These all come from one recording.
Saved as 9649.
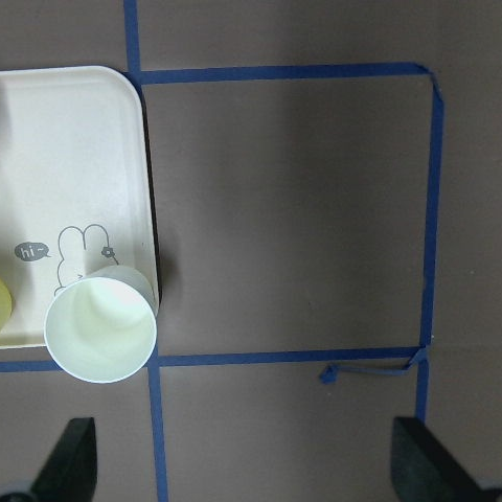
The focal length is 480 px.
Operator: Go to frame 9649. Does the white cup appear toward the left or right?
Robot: left
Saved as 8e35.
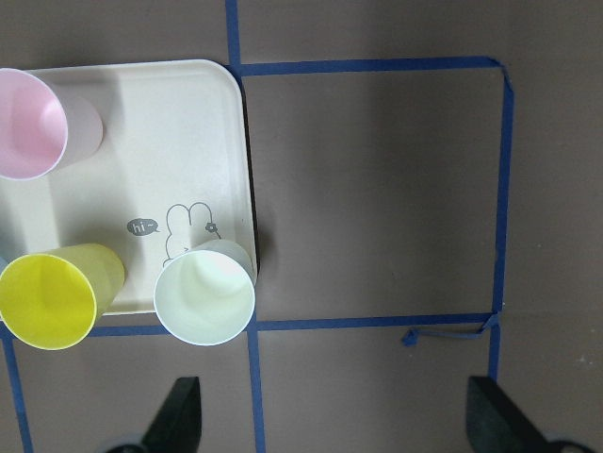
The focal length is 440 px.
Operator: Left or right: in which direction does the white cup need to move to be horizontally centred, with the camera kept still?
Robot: right
